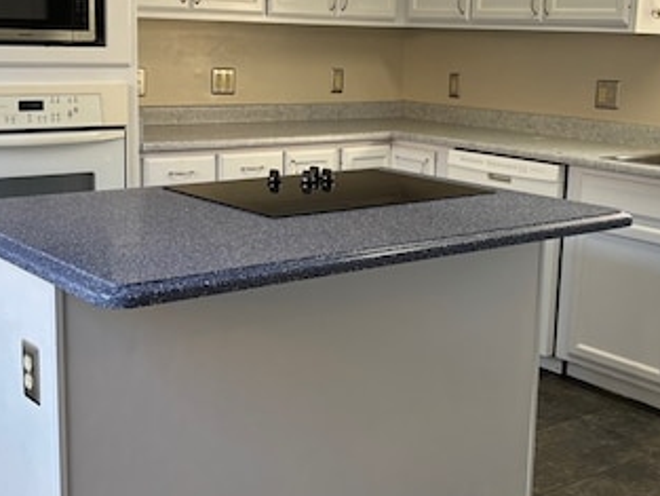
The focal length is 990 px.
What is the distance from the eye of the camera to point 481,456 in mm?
2759

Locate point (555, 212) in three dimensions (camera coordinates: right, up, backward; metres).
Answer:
(0.59, 0.09, -2.58)

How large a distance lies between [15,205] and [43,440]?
63 centimetres

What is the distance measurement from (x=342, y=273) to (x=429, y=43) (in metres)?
3.35

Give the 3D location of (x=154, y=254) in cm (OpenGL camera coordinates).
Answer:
(-34, -1, -193)

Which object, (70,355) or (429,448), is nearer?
(70,355)

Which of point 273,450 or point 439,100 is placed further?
point 439,100

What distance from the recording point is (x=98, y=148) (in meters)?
3.65

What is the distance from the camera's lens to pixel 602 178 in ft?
12.0

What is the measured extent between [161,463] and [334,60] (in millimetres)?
3334

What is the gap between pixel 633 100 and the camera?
13.9ft

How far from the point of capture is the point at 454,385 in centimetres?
264

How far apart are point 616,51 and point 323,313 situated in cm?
254

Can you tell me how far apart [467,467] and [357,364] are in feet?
1.79

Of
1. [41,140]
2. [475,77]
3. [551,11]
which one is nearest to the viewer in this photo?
[41,140]

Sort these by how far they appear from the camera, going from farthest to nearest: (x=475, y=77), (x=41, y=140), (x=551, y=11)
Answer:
1. (x=475, y=77)
2. (x=551, y=11)
3. (x=41, y=140)

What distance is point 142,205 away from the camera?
2.46 meters

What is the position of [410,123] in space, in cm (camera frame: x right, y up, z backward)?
(42, 65, -509)

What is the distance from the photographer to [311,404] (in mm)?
2354

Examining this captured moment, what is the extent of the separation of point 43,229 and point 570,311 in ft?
7.73

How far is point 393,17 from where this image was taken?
485 centimetres

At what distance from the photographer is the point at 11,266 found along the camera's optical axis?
82.1 inches

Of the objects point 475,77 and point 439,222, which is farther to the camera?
point 475,77
